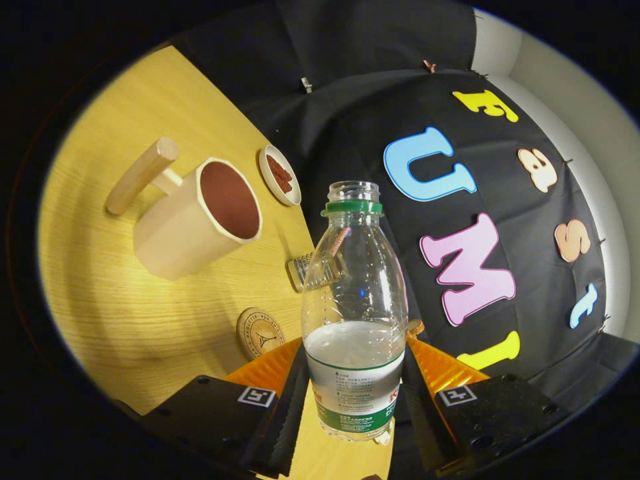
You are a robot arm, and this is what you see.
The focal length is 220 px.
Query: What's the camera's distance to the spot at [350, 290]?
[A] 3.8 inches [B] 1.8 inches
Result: [A]
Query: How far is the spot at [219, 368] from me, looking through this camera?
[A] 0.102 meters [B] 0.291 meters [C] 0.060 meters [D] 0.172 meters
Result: [D]
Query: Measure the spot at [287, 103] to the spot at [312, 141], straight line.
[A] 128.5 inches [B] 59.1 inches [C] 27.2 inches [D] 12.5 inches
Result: [D]
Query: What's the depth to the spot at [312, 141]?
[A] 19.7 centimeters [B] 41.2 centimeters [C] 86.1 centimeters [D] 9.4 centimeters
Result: [C]
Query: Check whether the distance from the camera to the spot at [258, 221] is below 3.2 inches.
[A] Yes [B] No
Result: [B]
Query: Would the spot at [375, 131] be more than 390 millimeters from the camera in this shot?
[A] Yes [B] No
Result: [A]
